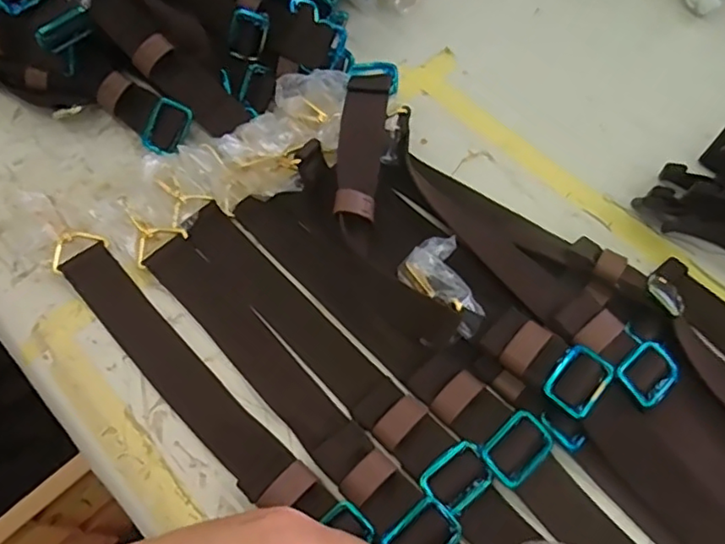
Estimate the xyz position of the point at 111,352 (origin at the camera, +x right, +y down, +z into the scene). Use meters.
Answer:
(-0.176, 0.057, 0.415)

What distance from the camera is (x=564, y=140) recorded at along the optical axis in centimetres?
50.9

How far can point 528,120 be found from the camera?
0.523 meters

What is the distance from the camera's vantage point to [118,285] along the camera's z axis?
43.6 cm

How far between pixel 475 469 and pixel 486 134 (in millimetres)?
287

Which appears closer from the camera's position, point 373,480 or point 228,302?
point 373,480

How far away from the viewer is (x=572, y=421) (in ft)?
1.215

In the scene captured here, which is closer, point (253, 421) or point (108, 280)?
point (253, 421)

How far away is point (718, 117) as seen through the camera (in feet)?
1.663

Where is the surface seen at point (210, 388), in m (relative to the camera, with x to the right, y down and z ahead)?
(-0.103, 0.080, 0.402)

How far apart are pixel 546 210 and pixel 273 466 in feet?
0.933

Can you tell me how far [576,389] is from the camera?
0.368 metres

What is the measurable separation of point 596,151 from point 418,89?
0.539 feet

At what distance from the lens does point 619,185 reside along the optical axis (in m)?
0.484

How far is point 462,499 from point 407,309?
0.420ft

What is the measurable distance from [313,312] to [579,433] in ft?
0.632

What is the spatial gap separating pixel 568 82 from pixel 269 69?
0.268 meters

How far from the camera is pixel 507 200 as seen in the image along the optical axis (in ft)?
1.568

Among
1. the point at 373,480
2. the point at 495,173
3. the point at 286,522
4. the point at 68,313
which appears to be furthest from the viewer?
the point at 495,173

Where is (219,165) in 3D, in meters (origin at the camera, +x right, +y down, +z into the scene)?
(-0.110, -0.082, 0.453)

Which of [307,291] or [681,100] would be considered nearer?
[307,291]

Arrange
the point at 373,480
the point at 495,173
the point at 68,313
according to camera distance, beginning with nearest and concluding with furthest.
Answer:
1. the point at 373,480
2. the point at 68,313
3. the point at 495,173

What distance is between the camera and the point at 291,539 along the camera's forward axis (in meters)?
0.239
